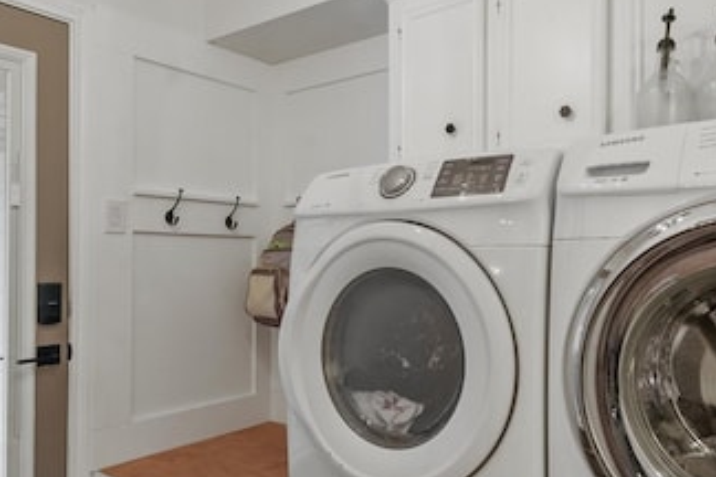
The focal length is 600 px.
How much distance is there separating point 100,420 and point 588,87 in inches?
78.1

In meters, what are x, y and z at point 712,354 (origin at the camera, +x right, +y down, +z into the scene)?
(0.62, 0.20, 0.97)

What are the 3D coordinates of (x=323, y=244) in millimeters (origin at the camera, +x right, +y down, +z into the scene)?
(-75, 14, 1473)

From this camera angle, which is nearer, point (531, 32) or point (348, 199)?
point (348, 199)

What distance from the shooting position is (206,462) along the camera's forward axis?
2.26 m

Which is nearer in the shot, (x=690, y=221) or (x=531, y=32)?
(x=690, y=221)

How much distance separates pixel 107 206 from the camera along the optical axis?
7.47ft

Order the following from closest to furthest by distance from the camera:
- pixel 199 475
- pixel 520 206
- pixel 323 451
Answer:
pixel 520 206 → pixel 323 451 → pixel 199 475

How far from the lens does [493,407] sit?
112 centimetres

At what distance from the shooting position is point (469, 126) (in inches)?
73.2

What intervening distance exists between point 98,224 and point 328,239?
3.80 feet

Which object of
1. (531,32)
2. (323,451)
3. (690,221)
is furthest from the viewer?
(531,32)

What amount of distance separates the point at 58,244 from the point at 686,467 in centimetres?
201

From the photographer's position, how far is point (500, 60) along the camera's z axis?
5.89ft

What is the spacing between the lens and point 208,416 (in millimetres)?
2587

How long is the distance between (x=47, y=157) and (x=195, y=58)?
2.47 feet

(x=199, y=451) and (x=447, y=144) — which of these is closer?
(x=447, y=144)

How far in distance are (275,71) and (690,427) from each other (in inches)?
94.1

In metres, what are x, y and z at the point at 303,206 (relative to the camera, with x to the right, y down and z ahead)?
(-0.13, -0.08, 1.53)

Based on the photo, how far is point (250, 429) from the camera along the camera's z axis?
2.72 meters

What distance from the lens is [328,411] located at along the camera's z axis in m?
1.42

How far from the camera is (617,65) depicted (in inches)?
61.5

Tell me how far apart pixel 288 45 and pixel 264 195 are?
2.22ft
